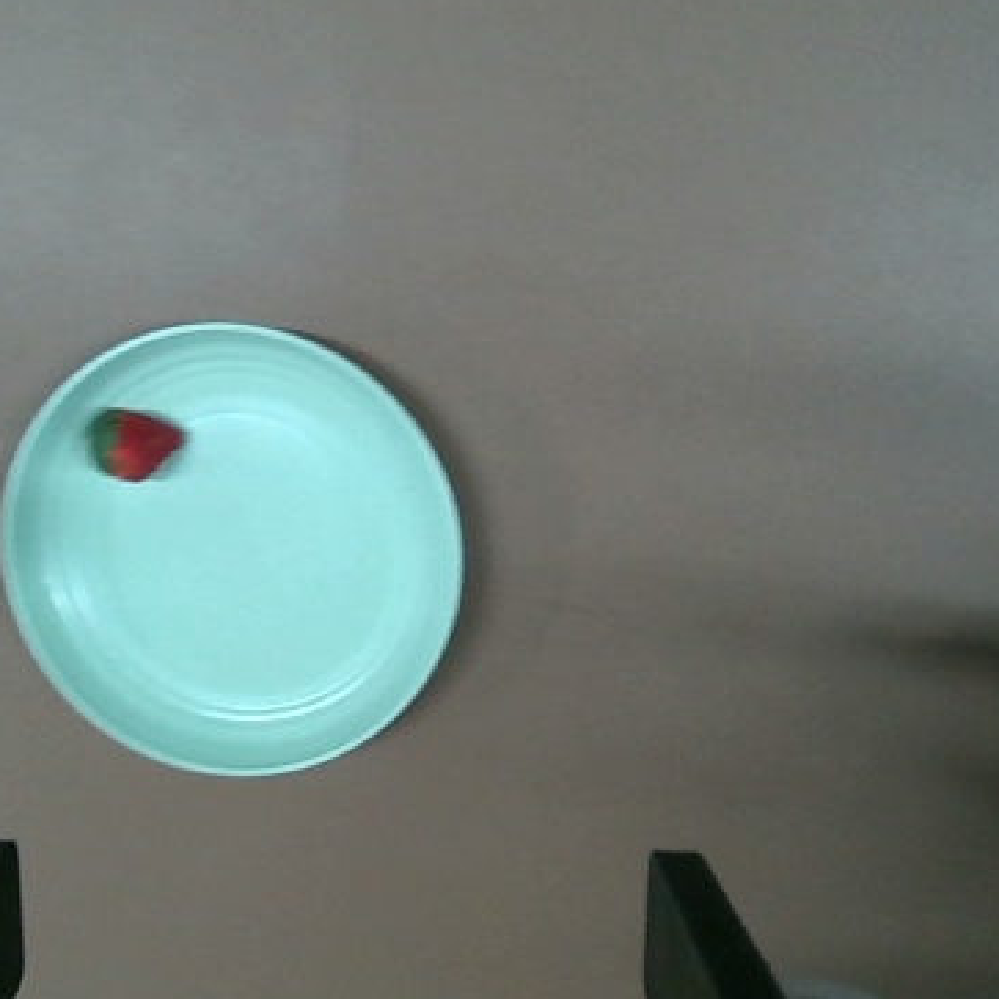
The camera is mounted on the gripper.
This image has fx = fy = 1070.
> If you cut the photo in half but wanted to keep the mint-green plate near column 243, row 612, which half would you throw away, left or right?
right
> If we cropped this photo down to only its left half, would the red strawberry near column 133, row 441 still be in it?
yes
